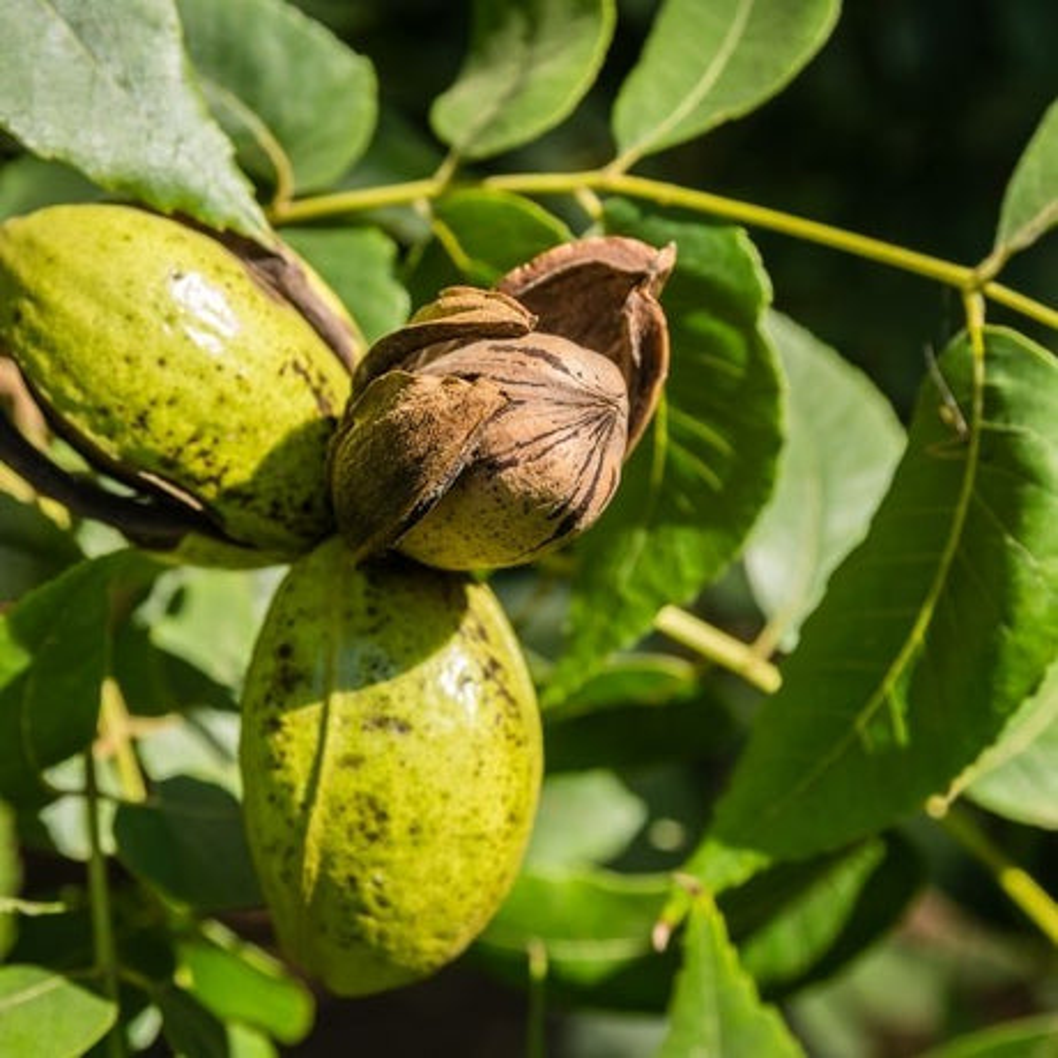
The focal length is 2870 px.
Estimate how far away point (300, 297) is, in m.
0.321
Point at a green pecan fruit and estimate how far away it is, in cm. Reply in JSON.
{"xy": [387, 764], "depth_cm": 29.8}
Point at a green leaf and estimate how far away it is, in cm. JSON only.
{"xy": [684, 449], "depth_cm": 34.6}
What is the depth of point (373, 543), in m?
0.302
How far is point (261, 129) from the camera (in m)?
0.360
